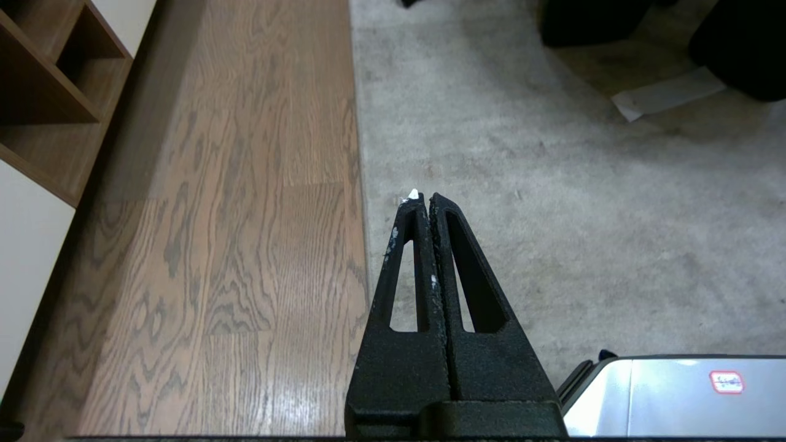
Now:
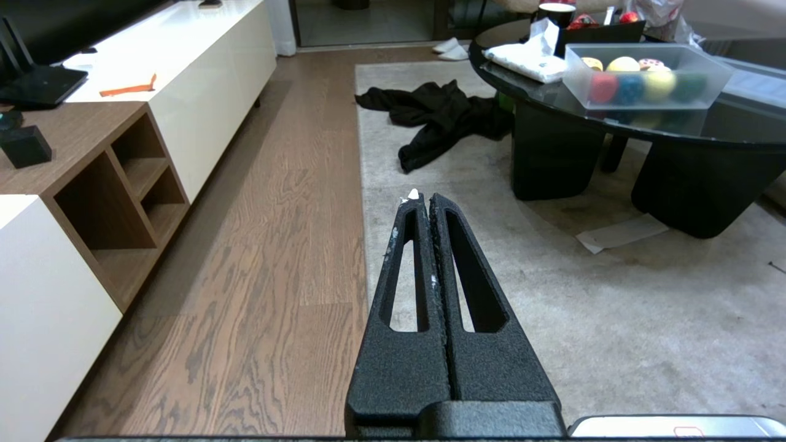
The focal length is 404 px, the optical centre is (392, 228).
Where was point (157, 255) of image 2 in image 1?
[102, 130]
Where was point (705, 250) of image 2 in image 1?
[764, 117]
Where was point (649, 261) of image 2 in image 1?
[694, 131]
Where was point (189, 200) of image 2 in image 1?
[130, 52]
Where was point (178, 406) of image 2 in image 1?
[163, 302]
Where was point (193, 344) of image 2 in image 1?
[168, 232]
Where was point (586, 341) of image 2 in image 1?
[605, 230]
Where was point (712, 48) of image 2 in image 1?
out of view
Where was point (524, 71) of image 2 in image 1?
out of view
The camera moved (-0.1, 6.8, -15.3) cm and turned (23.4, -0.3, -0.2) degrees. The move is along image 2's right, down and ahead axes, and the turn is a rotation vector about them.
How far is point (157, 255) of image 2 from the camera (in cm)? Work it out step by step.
Same point in image 1: (102, 130)
Lens distortion: small
With the camera's turn undone = (102, 130) rotated by (-23.4, 0.3, 0.2) degrees = (109, 297)
Parallax in x = 109 - 157 = -48 px
Pixels from centre = 109 - 392 = -283 px
Depth = (focal length * move right - pixels from centre * move ahead) / parallax = (404 * (-0.1) - (-283) * (-15.3)) / (-48) = (-40.4 - 4329.9) / (-48) = -4370.3 / (-48) = 91.0 cm
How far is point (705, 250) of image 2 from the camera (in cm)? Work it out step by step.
Same point in image 1: (764, 117)
Lens distortion: small
With the camera's turn undone = (764, 117) rotated by (-23.4, 0.3, 0.2) degrees = (758, 286)
Parallax in x = 758 - 705 = 53 px
Pixels from centre = 758 - 392 = 366 px
Depth = (focal length * move right - pixels from centre * move ahead) / parallax = (404 * (-0.1) - 366 * (-15.3)) / 53 = (-40.4 - (-5599.8)) / 53 = 5559.4 / 53 = 104.9 cm
